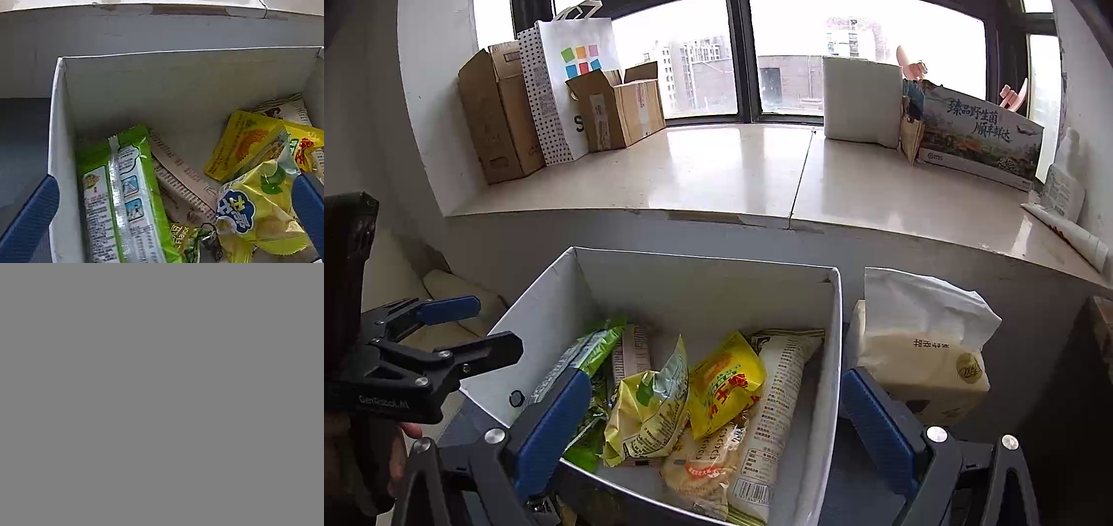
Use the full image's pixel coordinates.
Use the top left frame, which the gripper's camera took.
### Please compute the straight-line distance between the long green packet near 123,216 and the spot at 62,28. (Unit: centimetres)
The distance is about 20.2 cm.

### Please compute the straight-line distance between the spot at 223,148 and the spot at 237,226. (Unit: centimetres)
The distance is about 11.6 cm.

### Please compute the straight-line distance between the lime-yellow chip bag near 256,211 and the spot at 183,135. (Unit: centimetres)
The distance is about 14.8 cm.

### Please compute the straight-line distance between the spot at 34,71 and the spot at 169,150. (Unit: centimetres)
The distance is about 19.0 cm.

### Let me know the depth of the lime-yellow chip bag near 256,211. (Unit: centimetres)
Depth: 19.8 cm.

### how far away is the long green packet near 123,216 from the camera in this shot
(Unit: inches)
I'd estimate 8.6 in.

